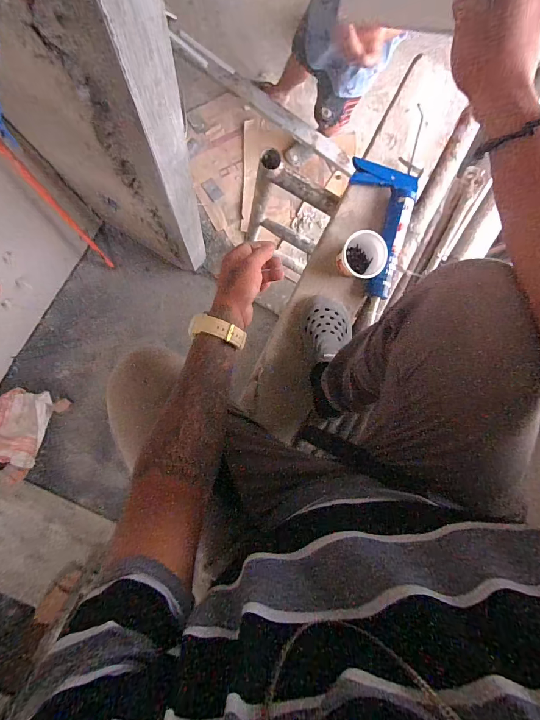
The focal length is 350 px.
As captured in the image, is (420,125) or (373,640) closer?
(373,640)

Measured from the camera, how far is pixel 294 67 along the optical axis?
172.0 centimetres

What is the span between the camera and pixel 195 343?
463 mm

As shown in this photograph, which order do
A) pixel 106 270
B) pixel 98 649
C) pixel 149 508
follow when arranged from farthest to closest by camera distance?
pixel 106 270
pixel 149 508
pixel 98 649

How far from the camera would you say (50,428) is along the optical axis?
75.26 inches

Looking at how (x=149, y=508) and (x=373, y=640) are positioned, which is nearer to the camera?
(x=373, y=640)

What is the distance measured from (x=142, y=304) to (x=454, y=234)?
1763 millimetres

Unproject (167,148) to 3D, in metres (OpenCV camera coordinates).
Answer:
(-0.209, -0.435, 0.717)

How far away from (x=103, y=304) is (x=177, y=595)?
1992mm

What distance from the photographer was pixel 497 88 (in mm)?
306

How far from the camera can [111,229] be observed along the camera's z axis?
182.4 centimetres

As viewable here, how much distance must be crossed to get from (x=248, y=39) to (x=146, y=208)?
1.648 meters

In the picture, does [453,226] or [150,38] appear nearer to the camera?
[150,38]

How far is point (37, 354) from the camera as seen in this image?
6.093 feet

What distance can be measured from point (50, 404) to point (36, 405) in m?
0.073

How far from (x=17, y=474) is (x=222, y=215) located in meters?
1.764

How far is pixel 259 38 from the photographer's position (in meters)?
1.976

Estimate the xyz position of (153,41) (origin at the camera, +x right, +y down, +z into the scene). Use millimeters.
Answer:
(-163, -445, 488)

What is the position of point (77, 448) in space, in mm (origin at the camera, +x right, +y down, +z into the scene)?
(-1143, 525, 2069)

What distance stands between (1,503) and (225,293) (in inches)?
85.59

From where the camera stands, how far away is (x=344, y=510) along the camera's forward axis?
0.449m

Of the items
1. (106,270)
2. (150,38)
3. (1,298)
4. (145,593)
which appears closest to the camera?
(145,593)

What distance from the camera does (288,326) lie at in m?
0.792
